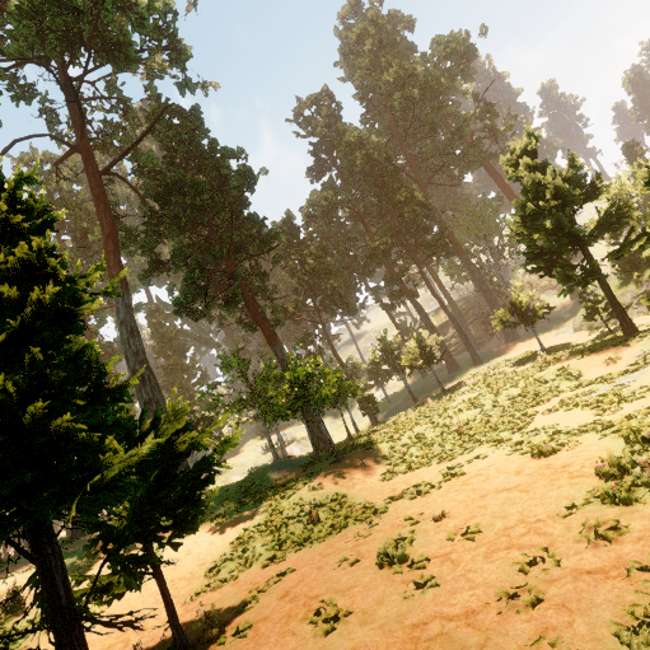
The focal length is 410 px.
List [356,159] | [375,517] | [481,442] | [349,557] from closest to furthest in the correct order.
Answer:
[349,557] < [375,517] < [481,442] < [356,159]

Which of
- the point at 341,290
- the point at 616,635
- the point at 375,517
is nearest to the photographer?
the point at 616,635

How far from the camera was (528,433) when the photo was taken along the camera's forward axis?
1409 cm

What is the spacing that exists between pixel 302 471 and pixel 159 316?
42.4 m

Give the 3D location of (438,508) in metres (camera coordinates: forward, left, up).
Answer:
(11.10, -2.93, -4.82)

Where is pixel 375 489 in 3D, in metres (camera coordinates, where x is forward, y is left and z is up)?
(15.56, -1.84, -6.13)

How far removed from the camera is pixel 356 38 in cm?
5068

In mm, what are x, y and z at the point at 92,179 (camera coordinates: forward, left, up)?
(27212, 16425, 10209)

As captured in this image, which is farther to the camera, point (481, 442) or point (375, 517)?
point (481, 442)

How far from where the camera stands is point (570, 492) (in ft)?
29.8

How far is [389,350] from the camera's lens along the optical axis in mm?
40960

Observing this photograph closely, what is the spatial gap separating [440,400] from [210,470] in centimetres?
2757

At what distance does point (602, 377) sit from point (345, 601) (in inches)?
574

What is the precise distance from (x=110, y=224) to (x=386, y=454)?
75.1 feet

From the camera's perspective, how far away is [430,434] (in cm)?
1959

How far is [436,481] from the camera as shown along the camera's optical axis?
43.7 feet

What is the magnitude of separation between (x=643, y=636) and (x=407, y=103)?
48308mm

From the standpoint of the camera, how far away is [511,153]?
72.2 feet

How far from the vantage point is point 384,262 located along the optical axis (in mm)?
43455

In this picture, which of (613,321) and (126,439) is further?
(613,321)

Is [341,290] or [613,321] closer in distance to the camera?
[613,321]

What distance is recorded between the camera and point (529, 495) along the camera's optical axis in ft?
31.9

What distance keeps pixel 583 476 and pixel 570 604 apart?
14.8 feet
